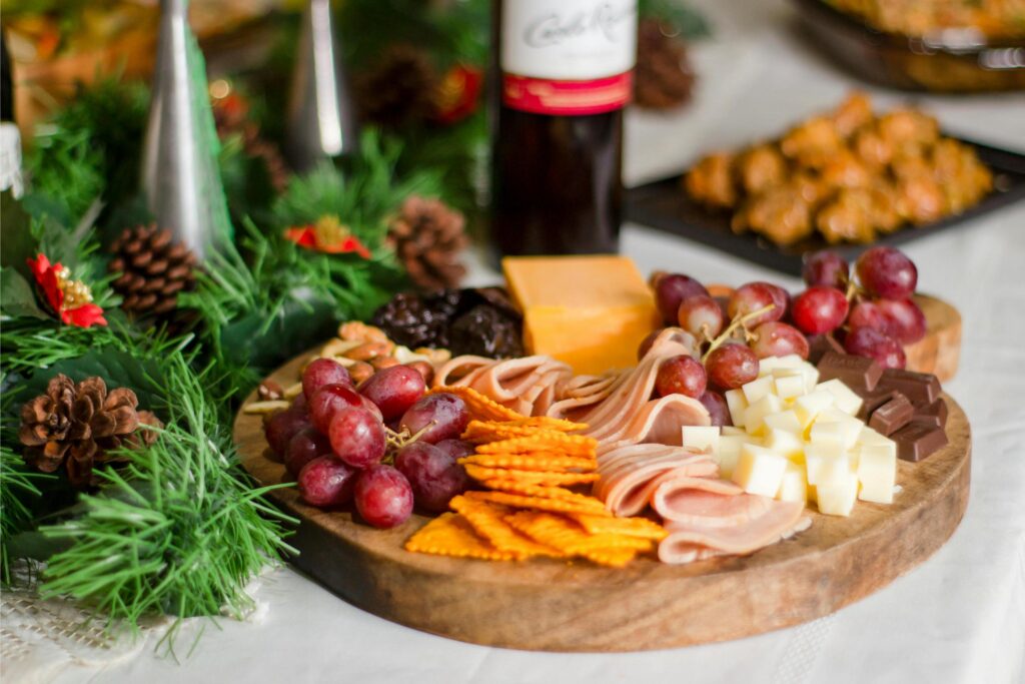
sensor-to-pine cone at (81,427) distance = 73 centimeters
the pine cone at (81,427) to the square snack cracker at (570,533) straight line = 21 centimeters
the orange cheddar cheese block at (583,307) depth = 88 centimeters
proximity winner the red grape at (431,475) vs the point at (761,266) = the red grape at (431,475)
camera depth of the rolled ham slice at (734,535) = 71 centimeters
